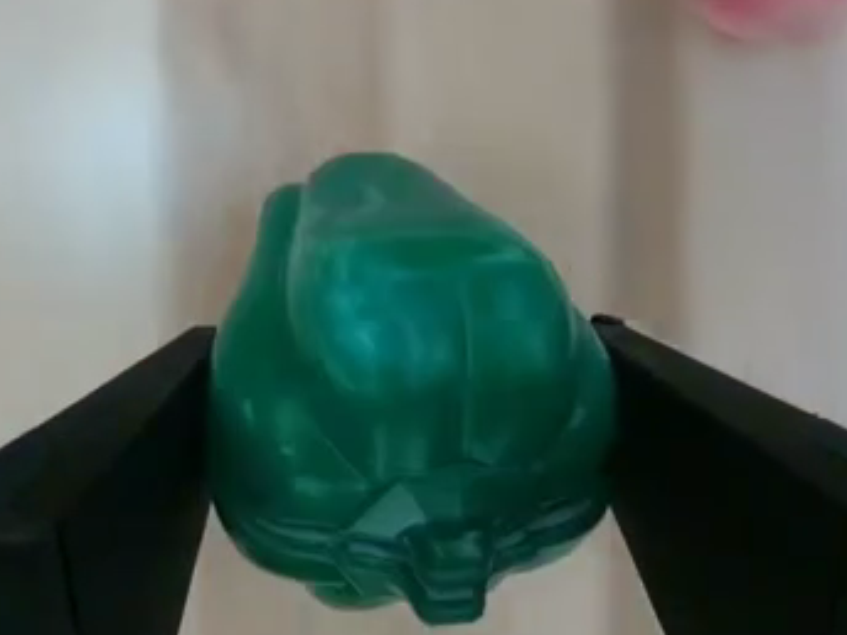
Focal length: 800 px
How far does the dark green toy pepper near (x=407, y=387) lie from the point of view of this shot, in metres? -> 0.077
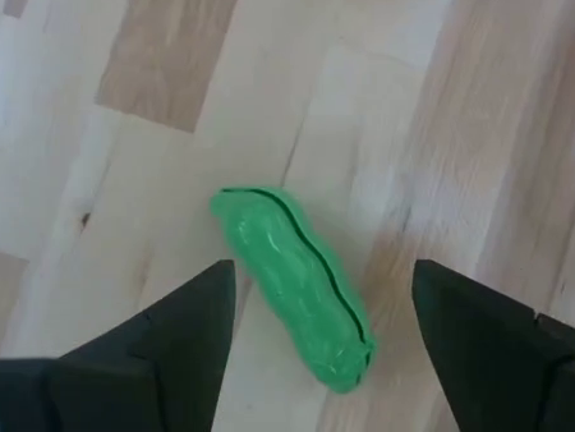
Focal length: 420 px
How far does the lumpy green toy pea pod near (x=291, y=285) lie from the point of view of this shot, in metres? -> 0.150
